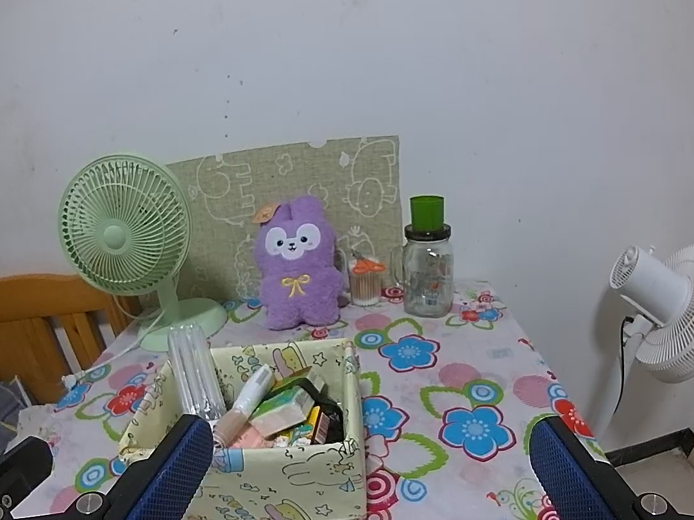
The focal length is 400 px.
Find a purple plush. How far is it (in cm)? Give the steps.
Position in the image: (300, 286)
Edges: (258, 268), (333, 258)
Span in the image = sqrt((333 - 258)^2 + (268 - 258)^2) = 76 px
Real span ≈ 12.3 cm
Distance from the camera = focal length * real span / span in the image = 400 * 12.3 / 76 = 64.7 cm
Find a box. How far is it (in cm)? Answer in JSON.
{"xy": [307, 483], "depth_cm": 27.0}
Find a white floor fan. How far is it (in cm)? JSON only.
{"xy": [685, 298], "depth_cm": 56.2}
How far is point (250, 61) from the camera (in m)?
0.564
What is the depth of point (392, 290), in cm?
73.2
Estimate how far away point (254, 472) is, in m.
0.260
